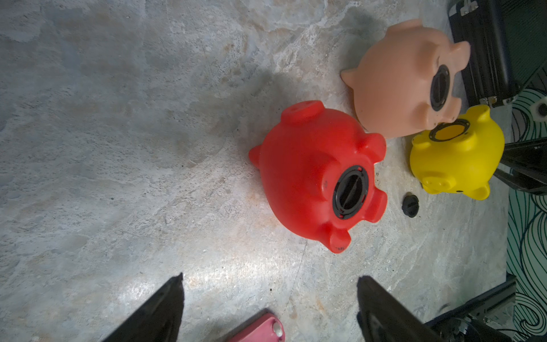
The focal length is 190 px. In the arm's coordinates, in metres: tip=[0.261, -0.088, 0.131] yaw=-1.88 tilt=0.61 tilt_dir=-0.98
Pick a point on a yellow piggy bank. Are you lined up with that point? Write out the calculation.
Yellow piggy bank: pixel (456, 152)
Going straight down, the gripper lands at: (224, 224)
Error right in the image ≈ 0.316 m
Error up in the image ≈ 0.078 m
Image right, in the arm's axes = (cos(yaw), sin(yaw)) = (cos(-1.88), sin(-1.88)) = (-0.304, -0.953)
Image up, in the arm's axes = (-sin(yaw), cos(yaw)) = (0.953, -0.304)
Move = error right × image right + error up × image up = 0.316 × (-0.304, -0.953) + 0.078 × (0.953, -0.304) = (-0.022, -0.325) m
Goal = tip + move = (0.261, -0.088) + (-0.022, -0.325) = (0.239, -0.413) m
Length of the move = √((-0.022)² + (-0.325)²) = 0.326 m
Lined up (within 0.02 m)? 0.326 ≥ 0.02, so no
